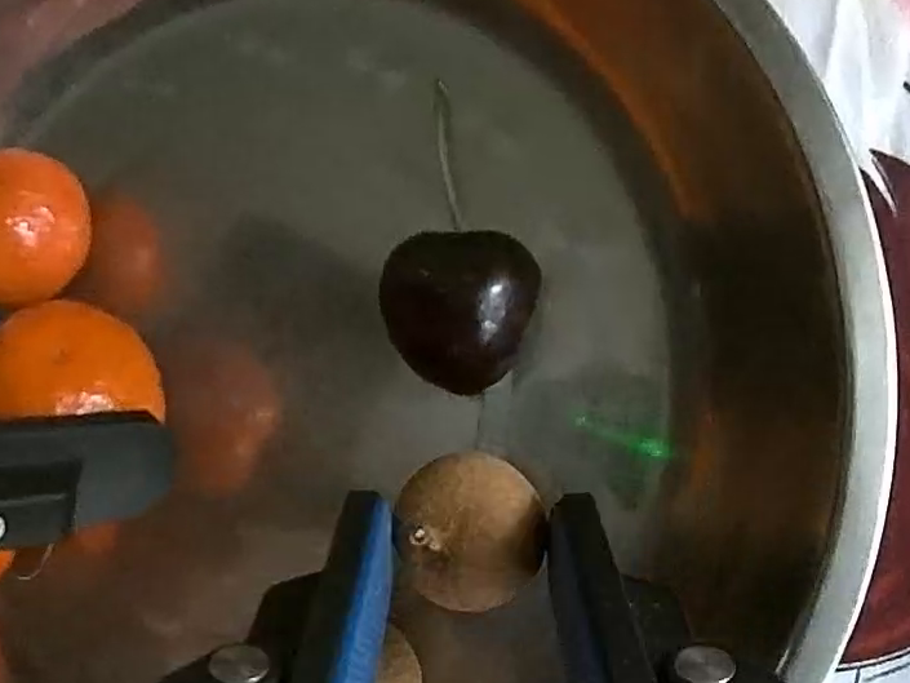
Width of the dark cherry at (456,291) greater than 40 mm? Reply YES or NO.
NO

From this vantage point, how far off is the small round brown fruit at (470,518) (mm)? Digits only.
117

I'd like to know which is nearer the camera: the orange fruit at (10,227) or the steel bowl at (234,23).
orange fruit

